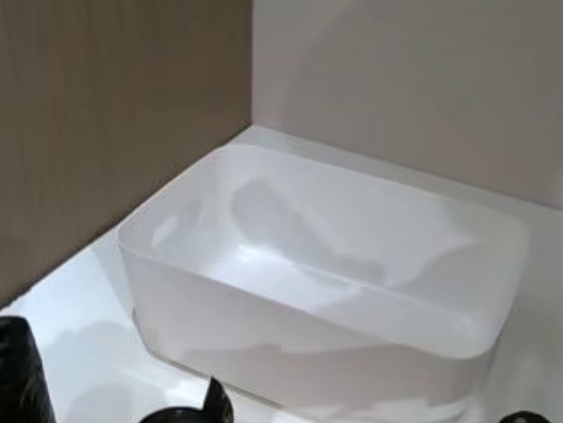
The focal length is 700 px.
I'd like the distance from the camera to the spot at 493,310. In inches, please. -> Close to 23.7 in.
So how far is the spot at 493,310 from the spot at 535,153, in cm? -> 25.8 cm
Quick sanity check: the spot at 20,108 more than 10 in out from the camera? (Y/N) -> Y
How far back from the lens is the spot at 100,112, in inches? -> About 26.9 in from the camera.
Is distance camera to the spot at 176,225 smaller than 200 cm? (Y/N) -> Y
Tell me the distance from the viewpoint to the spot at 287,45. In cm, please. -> I'd say 87.5 cm.
